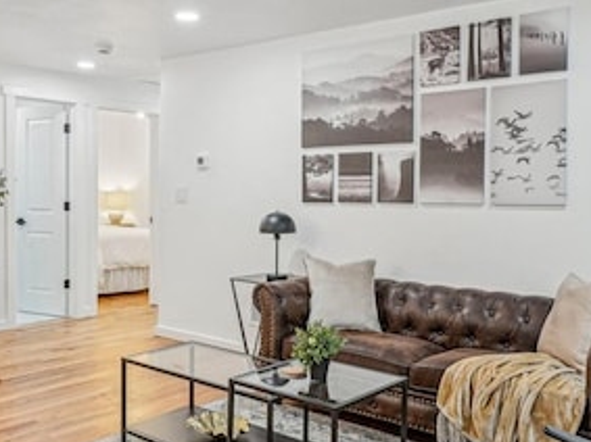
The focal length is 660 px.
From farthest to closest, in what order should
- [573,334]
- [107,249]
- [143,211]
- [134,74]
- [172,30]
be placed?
[143,211], [107,249], [134,74], [172,30], [573,334]

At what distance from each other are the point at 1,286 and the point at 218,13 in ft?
11.5

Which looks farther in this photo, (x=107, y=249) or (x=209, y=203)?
(x=107, y=249)

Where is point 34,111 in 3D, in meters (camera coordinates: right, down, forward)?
(-2.75, -1.16, 6.71)

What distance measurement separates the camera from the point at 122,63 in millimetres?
6008

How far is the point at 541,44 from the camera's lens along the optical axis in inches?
150

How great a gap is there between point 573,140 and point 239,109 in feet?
8.38

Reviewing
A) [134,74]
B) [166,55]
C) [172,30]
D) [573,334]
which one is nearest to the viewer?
[573,334]

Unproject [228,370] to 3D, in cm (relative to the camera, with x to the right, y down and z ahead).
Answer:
(-34, 72, 327)

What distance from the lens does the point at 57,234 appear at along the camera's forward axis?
6.63 m

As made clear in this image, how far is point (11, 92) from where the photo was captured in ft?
19.8

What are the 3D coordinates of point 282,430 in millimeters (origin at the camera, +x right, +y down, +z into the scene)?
(-77, 1109, 3598)

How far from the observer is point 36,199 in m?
6.71

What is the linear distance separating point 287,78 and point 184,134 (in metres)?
1.17

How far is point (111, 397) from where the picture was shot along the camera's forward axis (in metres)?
4.21

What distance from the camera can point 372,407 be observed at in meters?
3.54

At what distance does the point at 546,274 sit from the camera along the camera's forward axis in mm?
3866

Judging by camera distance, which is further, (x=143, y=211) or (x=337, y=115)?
(x=143, y=211)

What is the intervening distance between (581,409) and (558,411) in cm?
9

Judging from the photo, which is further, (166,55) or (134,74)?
(134,74)

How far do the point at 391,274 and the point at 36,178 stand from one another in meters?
4.08

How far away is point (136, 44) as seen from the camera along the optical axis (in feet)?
16.9

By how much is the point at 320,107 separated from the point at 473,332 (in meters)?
1.92
